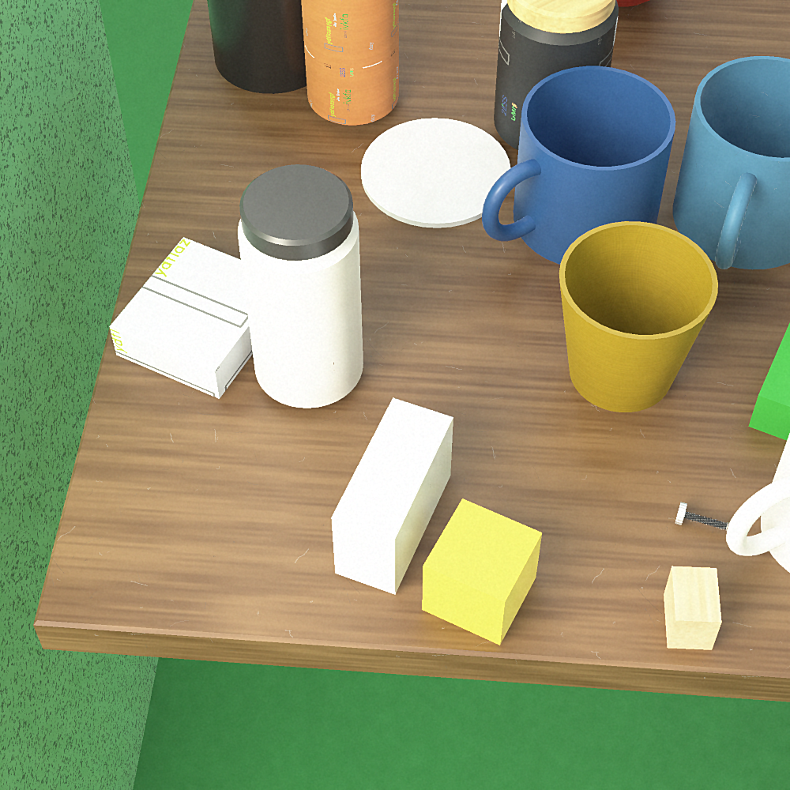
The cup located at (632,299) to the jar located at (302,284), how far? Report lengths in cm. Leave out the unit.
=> 21.0
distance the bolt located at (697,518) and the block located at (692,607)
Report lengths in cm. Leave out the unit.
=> 7.1
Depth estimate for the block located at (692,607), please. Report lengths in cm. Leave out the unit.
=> 73.0
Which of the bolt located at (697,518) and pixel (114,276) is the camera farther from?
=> pixel (114,276)
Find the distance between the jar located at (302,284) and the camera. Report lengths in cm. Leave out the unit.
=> 75.1
